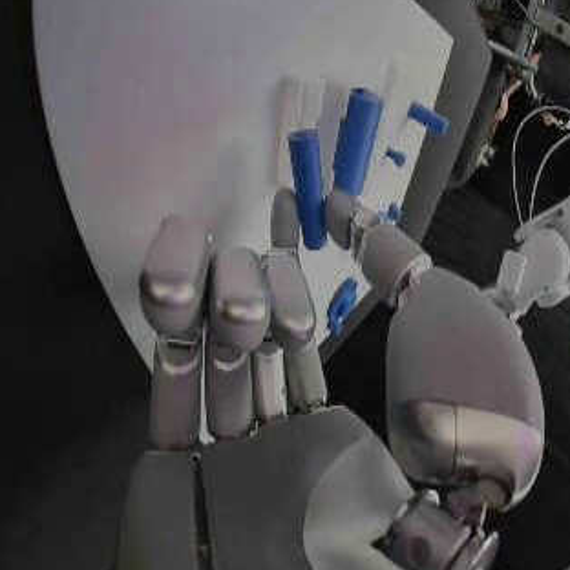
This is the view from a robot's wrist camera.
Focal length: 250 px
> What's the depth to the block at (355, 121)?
Maybe 5.4 in.
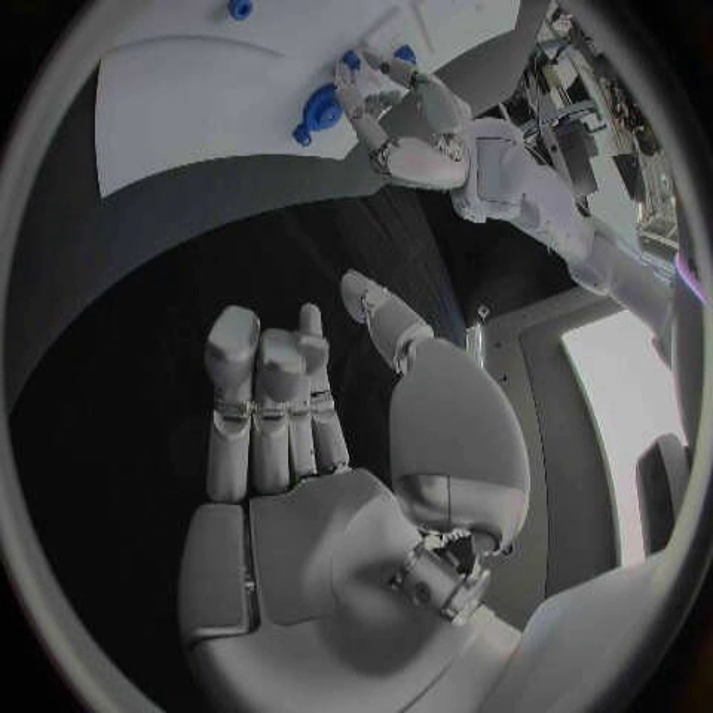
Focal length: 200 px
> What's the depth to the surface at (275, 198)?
Maybe 12.6 in.
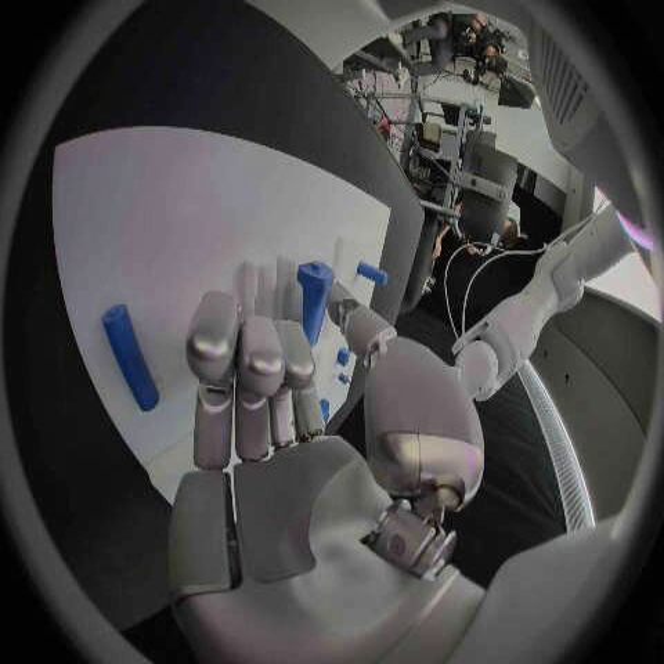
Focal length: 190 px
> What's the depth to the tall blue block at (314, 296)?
Maybe 6.0 in.
